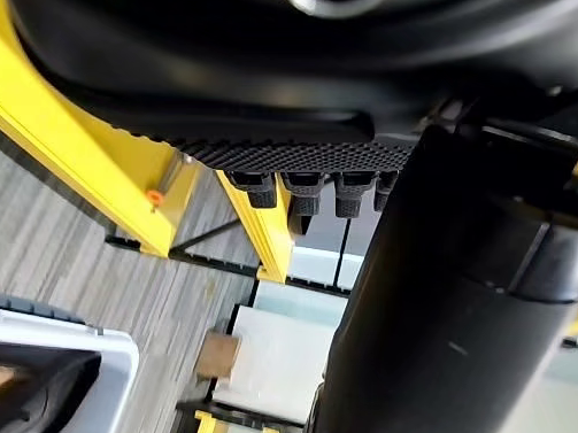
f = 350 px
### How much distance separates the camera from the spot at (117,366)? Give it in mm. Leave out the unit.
557

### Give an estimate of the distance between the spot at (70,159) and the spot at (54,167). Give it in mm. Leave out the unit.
32

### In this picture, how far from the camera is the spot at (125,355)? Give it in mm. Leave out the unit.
553

